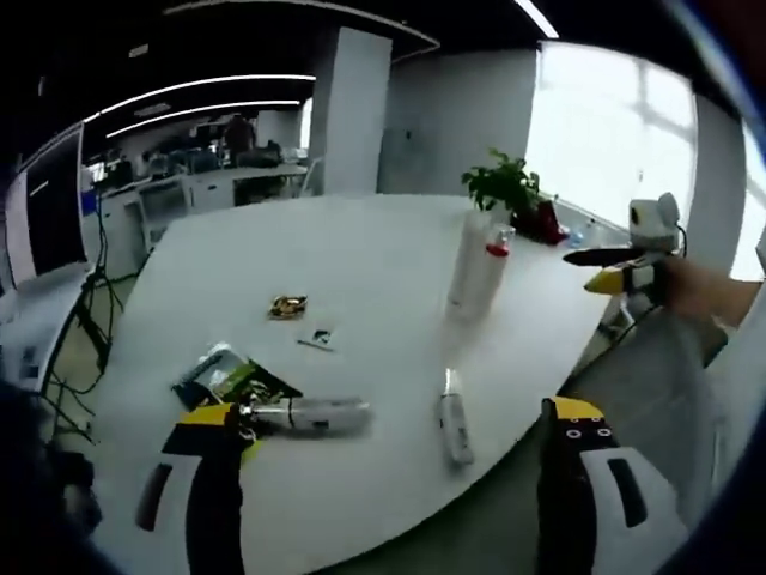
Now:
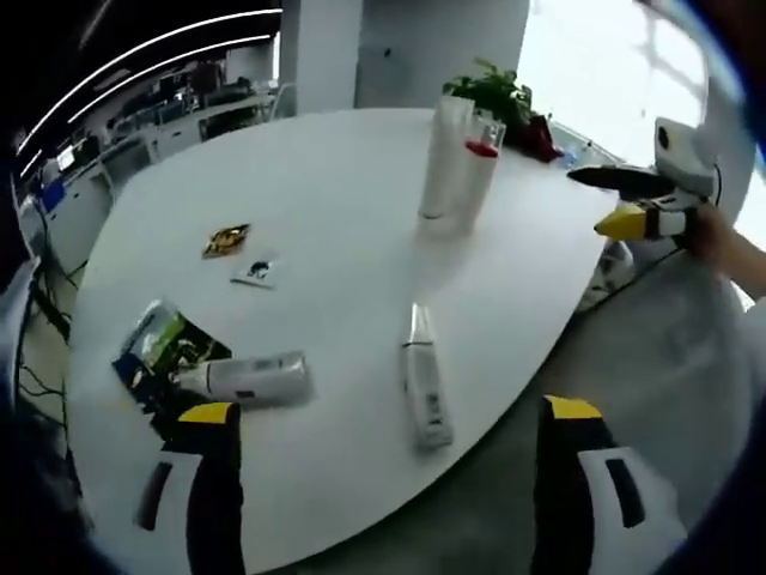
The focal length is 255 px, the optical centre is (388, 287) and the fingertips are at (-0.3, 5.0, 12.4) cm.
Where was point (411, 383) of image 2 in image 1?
[446, 422]
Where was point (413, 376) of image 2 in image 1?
[448, 417]
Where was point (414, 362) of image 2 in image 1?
[449, 407]
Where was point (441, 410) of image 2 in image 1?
[467, 438]
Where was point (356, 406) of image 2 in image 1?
[404, 438]
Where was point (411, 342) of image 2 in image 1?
[446, 394]
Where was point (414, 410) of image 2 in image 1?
[448, 440]
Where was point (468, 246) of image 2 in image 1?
[486, 325]
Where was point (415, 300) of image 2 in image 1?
[448, 365]
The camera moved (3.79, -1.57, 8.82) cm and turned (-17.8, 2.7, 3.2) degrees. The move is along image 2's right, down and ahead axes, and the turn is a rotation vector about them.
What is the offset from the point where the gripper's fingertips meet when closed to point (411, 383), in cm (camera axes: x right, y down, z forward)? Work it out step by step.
Same point in image 1: (446, 422)
Lens distortion: too large to triangulate
Depth ≈ 18.0 cm
Right of the camera ≈ 1.7 cm
Down from the camera ≈ 7.2 cm
Offset = (right, down, depth) - fingertips = (1.7, 7.2, 18.0) - (-0.3, 5.0, 12.4) = (2.0, 2.2, 5.6) cm
Would the fingertips close on that exact spot? no
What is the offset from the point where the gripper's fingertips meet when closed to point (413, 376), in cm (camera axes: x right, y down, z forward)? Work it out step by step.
Same point in image 1: (448, 417)
Lens distortion: too large to triangulate
Depth ≈ 18.2 cm
Right of the camera ≈ 1.9 cm
Down from the camera ≈ 6.7 cm
Offset = (right, down, depth) - fingertips = (1.9, 6.7, 18.2) - (-0.3, 5.0, 12.4) = (2.2, 1.7, 5.8) cm
Would the fingertips close on that exact spot? no
